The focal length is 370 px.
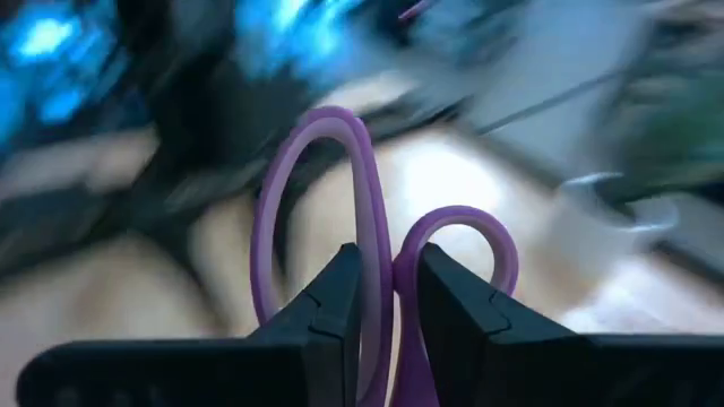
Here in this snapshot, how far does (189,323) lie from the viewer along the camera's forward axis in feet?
1.058

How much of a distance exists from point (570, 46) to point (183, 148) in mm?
3433

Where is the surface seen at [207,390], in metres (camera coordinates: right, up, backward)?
(-0.014, -0.018, -0.035)

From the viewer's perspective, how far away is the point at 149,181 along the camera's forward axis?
18.4 centimetres

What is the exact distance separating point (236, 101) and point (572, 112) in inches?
122.05

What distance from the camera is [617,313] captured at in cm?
38.6

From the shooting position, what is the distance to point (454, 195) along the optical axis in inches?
19.81

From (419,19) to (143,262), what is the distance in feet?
10.522

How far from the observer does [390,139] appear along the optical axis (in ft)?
1.954

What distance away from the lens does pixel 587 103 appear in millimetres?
2847

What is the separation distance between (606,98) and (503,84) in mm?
728

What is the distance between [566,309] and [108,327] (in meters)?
0.436

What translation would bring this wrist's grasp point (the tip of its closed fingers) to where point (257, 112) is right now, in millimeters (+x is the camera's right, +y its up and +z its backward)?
(-58, 60, -64)

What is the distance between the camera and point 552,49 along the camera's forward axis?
9.584 ft

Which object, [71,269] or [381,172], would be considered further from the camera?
[381,172]

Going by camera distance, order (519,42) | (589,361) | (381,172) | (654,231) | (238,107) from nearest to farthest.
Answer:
(589,361), (238,107), (654,231), (381,172), (519,42)

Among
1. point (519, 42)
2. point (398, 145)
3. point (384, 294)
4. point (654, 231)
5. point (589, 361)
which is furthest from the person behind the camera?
point (519, 42)

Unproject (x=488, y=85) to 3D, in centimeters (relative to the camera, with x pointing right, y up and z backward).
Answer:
(100.8, 90.7, -286.7)

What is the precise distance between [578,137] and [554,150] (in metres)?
0.320

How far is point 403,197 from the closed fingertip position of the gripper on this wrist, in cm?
38.4

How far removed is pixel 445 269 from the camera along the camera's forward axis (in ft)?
0.284

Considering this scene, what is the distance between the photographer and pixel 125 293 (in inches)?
13.28

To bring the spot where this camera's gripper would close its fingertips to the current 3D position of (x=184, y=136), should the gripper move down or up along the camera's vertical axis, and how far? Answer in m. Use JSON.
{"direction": "up", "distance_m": 0.050}

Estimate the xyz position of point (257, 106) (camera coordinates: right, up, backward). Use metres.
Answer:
(-0.048, 0.044, -0.172)

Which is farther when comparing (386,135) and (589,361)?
(386,135)

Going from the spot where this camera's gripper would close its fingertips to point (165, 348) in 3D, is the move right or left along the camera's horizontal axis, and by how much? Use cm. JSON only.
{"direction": "left", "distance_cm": 2.9}

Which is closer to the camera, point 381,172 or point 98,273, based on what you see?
point 98,273
